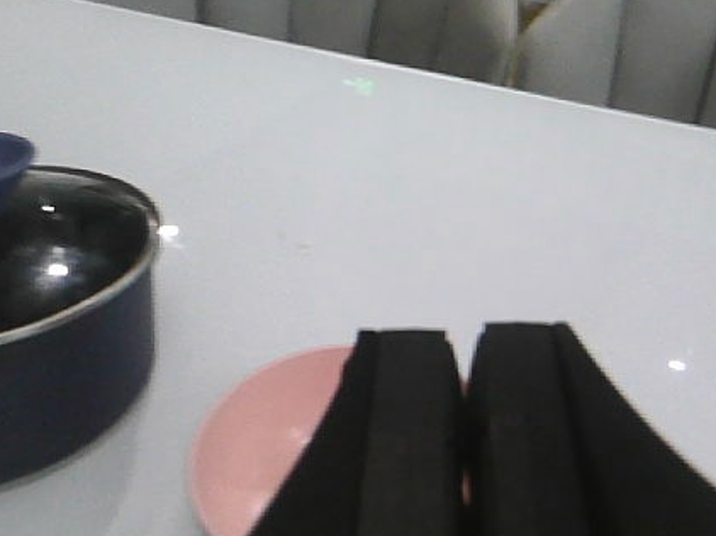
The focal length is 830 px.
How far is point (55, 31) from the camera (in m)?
0.973
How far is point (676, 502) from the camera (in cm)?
7.7
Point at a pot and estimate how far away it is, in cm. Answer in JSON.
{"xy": [29, 258], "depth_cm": 39.8}
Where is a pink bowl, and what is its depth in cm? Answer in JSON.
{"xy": [251, 440], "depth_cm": 37.9}
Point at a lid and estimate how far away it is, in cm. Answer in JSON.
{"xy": [70, 241], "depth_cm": 42.2}
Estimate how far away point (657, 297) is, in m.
0.587
